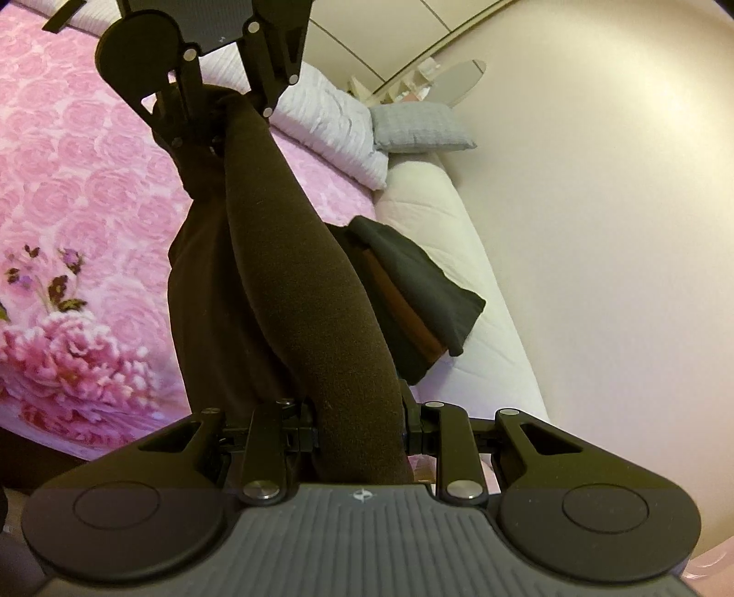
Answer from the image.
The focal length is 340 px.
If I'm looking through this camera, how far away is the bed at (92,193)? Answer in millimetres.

421 millimetres

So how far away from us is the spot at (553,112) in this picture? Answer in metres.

1.04 metres

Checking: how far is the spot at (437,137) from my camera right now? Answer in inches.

44 inches

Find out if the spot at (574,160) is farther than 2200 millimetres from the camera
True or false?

False

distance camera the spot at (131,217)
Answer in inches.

19 inches

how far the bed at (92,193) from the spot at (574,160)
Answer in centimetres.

133 centimetres

